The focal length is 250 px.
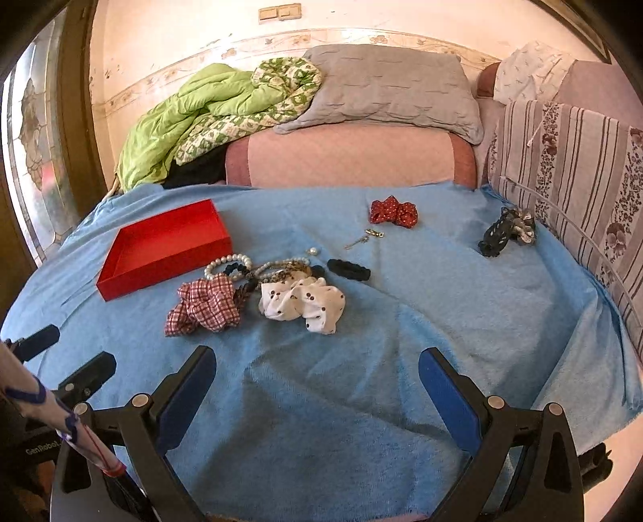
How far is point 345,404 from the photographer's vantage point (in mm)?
175

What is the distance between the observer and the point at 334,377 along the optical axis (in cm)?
19.6

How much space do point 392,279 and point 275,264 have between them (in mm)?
160

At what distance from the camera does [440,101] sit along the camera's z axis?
55.6 cm

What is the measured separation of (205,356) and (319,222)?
383 millimetres

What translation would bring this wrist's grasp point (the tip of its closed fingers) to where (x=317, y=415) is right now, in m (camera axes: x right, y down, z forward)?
(-0.001, 0.068, 0.037)

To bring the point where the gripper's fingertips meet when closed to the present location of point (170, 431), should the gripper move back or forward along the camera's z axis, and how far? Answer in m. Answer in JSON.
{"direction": "back", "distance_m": 0.070}

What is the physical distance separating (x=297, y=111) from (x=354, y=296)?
619 mm

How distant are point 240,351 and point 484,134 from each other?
0.90m

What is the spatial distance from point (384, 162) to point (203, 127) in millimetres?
614

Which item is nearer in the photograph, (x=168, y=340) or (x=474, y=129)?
(x=168, y=340)

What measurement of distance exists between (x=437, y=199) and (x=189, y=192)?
69.0 centimetres

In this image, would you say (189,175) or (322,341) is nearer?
(322,341)

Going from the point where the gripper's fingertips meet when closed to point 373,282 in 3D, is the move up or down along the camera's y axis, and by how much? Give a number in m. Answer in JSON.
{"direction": "up", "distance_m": 0.030}

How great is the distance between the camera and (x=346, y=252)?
0.37 m

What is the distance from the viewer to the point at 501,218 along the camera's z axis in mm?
373

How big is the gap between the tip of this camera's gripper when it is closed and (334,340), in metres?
0.11

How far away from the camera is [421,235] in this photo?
0.40m

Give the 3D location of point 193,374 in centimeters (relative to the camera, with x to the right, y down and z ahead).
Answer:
(-4.8, 3.8, 8.3)

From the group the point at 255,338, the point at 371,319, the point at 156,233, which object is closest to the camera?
the point at 255,338

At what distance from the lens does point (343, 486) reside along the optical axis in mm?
123

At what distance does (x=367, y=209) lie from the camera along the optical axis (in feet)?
1.62

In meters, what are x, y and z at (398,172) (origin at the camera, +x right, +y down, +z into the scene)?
(0.238, -0.307, 0.653)

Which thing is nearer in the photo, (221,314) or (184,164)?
(221,314)

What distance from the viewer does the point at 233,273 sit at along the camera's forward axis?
32.8 centimetres

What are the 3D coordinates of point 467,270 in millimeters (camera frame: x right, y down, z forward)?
(217, -9, 307)

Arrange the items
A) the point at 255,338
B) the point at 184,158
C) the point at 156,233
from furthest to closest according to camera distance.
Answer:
the point at 184,158, the point at 156,233, the point at 255,338
